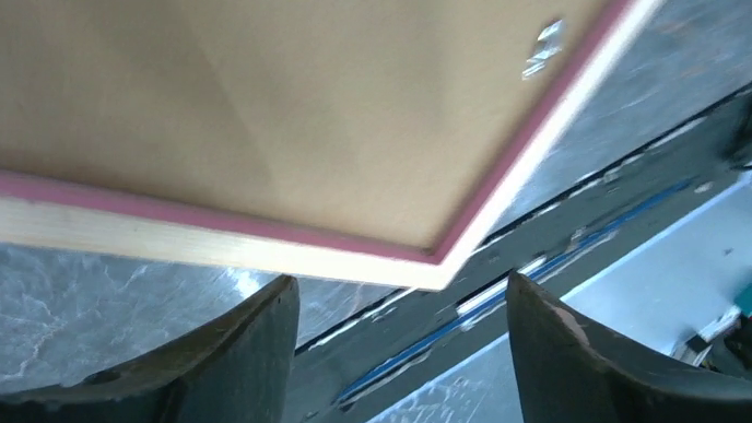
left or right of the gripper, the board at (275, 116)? Left
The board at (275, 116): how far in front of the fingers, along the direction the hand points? Roughly 5.3 cm
